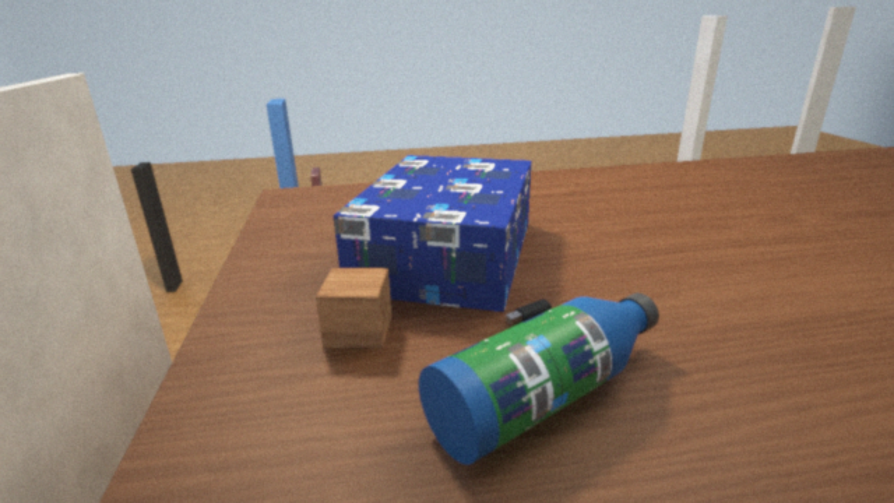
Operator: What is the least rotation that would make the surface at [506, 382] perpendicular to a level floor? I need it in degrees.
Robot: 49
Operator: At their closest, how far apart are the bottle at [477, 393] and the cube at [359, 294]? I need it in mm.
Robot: 89
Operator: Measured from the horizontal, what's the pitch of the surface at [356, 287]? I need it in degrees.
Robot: 0
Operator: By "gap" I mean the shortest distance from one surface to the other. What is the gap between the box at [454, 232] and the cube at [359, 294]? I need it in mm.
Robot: 28
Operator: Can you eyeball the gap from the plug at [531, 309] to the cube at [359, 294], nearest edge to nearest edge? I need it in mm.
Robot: 102
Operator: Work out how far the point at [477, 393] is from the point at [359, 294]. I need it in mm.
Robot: 150
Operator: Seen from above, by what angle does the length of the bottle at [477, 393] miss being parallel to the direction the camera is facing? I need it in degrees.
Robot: 55
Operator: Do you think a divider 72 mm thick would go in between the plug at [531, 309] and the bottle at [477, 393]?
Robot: no
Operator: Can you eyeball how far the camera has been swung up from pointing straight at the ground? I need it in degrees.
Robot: 65
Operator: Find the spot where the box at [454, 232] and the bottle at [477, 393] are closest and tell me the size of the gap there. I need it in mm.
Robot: 71
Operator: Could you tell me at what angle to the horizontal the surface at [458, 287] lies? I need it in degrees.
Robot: 90
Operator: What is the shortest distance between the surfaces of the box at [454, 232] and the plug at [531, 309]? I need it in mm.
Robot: 12
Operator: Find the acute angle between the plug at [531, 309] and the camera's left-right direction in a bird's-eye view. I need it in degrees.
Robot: 32
